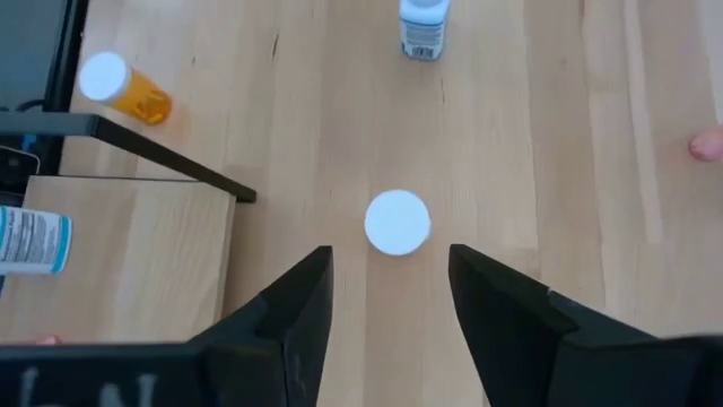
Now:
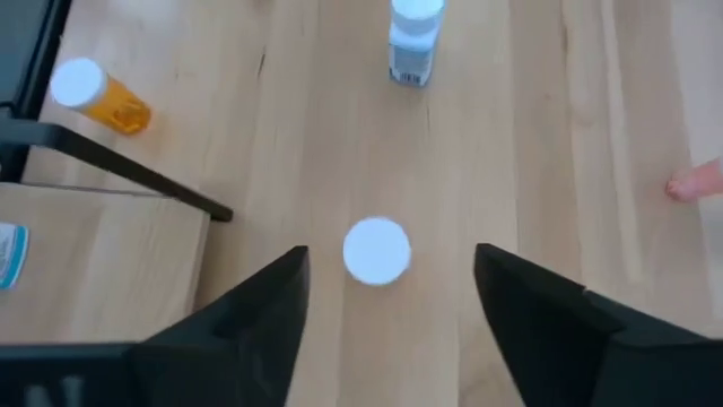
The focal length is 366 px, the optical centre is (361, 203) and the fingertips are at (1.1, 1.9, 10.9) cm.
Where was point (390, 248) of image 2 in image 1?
[410, 218]
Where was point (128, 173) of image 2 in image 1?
[160, 159]
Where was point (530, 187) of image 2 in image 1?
[546, 157]
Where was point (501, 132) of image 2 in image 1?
[516, 102]
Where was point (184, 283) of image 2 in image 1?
[216, 264]
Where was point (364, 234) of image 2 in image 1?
[385, 206]
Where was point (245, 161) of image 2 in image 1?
[265, 144]
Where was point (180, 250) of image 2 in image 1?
[210, 232]
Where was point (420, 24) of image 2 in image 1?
out of view
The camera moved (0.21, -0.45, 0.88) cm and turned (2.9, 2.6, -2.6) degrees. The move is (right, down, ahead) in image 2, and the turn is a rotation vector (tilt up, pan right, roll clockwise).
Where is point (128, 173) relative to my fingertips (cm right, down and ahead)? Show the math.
Same point in image 1: (160, 159)
Lens distortion: small
Corrected for the turn = (160, 159) rotated by (-2.9, -2.6, 2.6) degrees = (141, 167)
Shift in x = 141 - 128 = 13 px
Pixels from centre = 141 - 361 = -220 px
Depth = (focal length · move right - pixels from centre · move ahead) / shift = (366 · 0.21 - (-220) · 0.88) / 13 = (76.86 - (-193.6)) / 13 = 270.46 / 13 = 20.8 cm
Right of the camera ≈ -13.4 cm
Down from the camera ≈ -1.7 cm
From the fingertips = (right, down, depth) - fingertips = (-13.4, -1.7, 20.8) - (1.1, 1.9, 10.9) = (-14.5, -3.6, 9.9) cm
Would the fingertips close on that exact spot? no
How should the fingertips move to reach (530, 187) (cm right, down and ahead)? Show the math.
Same point in image 1: (546, 157)
Lens distortion: small
Corrected for the turn = (546, 157) rotated by (-2.9, -2.6, 2.6) degrees = (526, 184)
Shift in x = 526 - 530 = -4 px, too small to triangulate
Depth ≈ 30.8 cm
Right of the camera = (x - centre x) · depth / focal length = (530 - 361) · 30.8 / 366 = 14.2 cm
Down from the camera = (y - centre y) · depth / focal length = (187 - 203) · 30.8 / 366 = -1.3 cm
From the fingertips = (right, down, depth) - fingertips = (14.2, -1.3, 30.8) - (1.1, 1.9, 10.9) = (13.1, -3.2, 19.9) cm
Would the fingertips close on that exact spot? no
